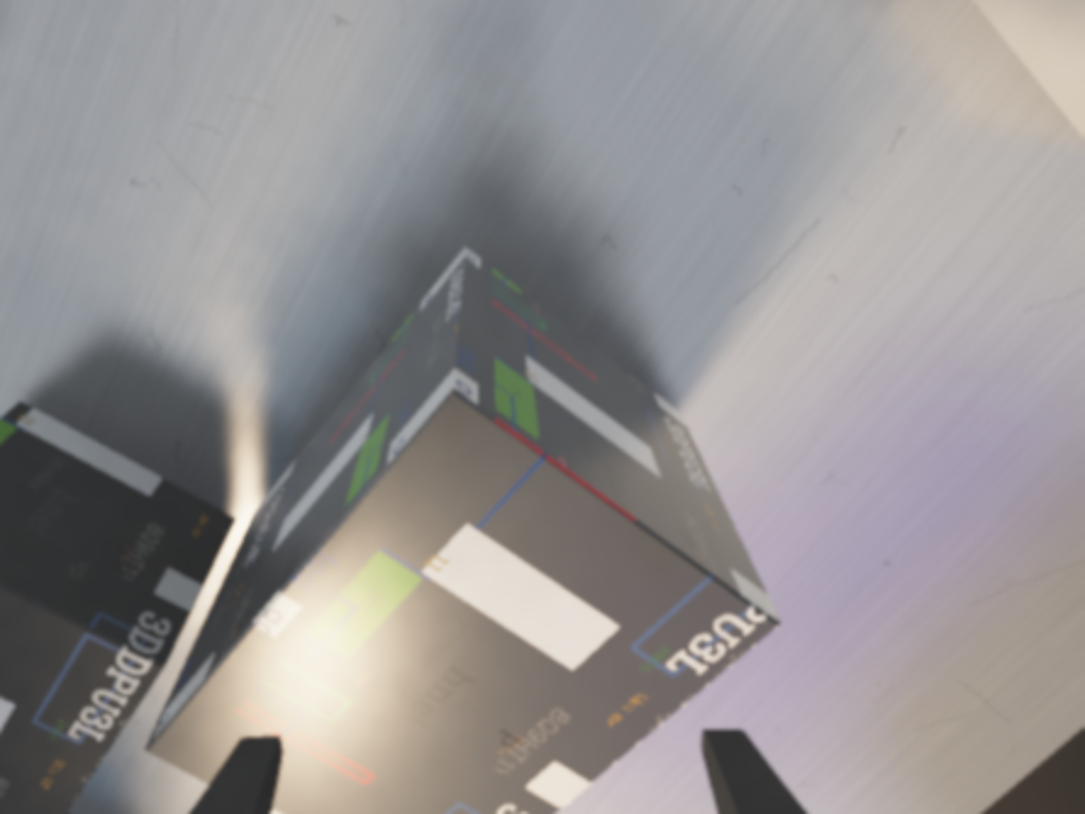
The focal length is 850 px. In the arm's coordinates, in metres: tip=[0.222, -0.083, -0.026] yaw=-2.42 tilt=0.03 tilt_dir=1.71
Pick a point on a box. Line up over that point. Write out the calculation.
Box: at (469, 588)
Where the gripper would land: (490, 645)
Error right in the picture ≈ -0.004 m
Error up in the picture ≈ 0.014 m
Picture right, in the arm's axes = (cos(yaw), sin(yaw)) = (cos(-2.42), sin(-2.42)) = (-0.751, -0.661)
Picture up, in the arm's axes = (-sin(yaw), cos(yaw)) = (0.661, -0.751)
Move = error right × picture right + error up × picture up = -0.004 × (-0.751, -0.661) + 0.014 × (0.661, -0.751) = (0.012, -0.008) m
Target = tip + move = (0.222, -0.083) + (0.012, -0.008) = (0.234, -0.091) m
Length of the move = √(0.012² + (-0.008)²) = 0.014 m
Lined up already (within 0.02 m)? 0.014 < 0.02, so yes
